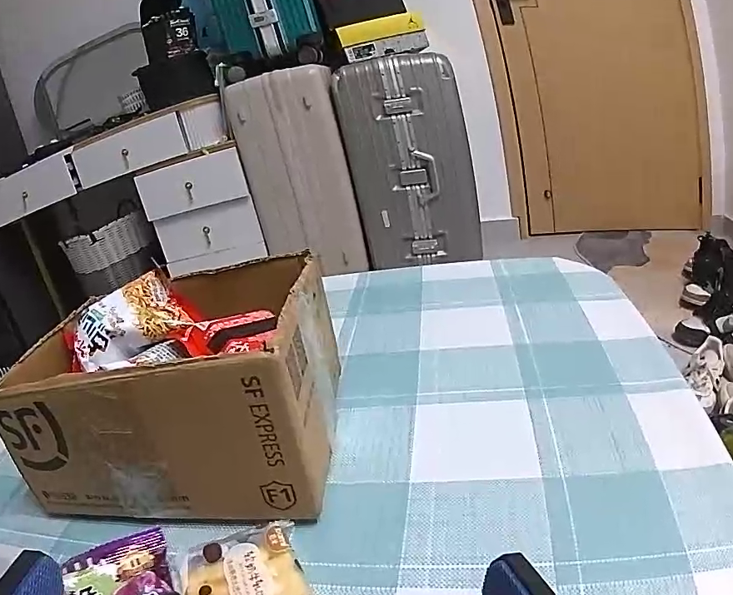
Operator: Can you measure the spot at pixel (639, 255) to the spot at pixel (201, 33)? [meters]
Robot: 1.79
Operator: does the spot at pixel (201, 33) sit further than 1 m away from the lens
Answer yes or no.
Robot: yes
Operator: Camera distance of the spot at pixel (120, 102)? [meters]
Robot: 1.86
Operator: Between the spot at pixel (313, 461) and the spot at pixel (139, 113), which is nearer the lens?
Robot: spot at pixel (313, 461)
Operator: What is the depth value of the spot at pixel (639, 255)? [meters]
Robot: 1.86
